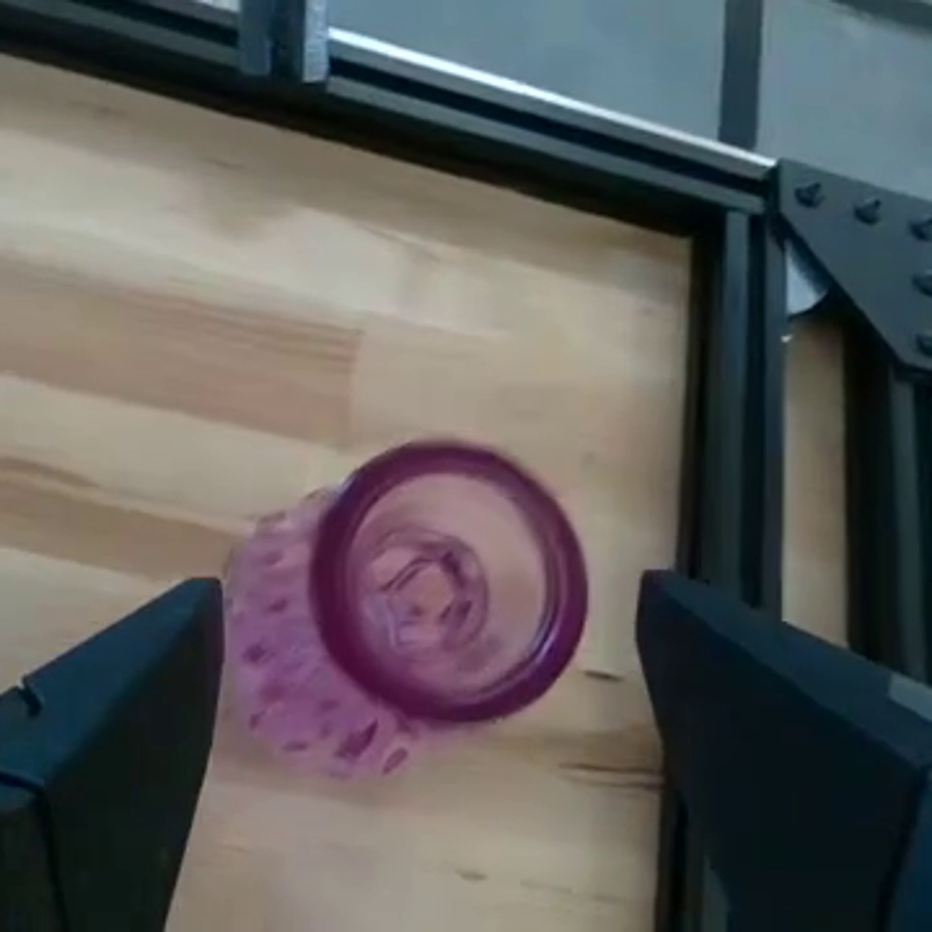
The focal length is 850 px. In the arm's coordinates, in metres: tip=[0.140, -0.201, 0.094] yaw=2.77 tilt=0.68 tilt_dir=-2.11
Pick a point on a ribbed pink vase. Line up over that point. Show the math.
Ribbed pink vase: at (407, 591)
Where the gripper would land: (428, 615)
Offset right in the picture ~ -0.002 m
Offset up in the picture ~ 0.003 m
Picture right, in the arm's axes = (cos(yaw), sin(yaw)) = (cos(2.77), sin(2.77)) = (-0.932, 0.363)
Picture up, in the arm's axes = (-sin(yaw), cos(yaw)) = (-0.363, -0.932)
Move = offset right * picture right + offset up * picture up = -0.002 * (-0.932, 0.363) + 0.003 * (-0.363, -0.932) = (0.001, -0.004) m
New position = tip + move = (0.140, -0.201) + (0.001, -0.004) = (0.141, -0.205) m
Length of the move = sqrt(0.001**2 + (-0.004)**2) = 0.004 m
Lined up to begin with (within 0.02 m)? 0.004 < 0.02, so yes
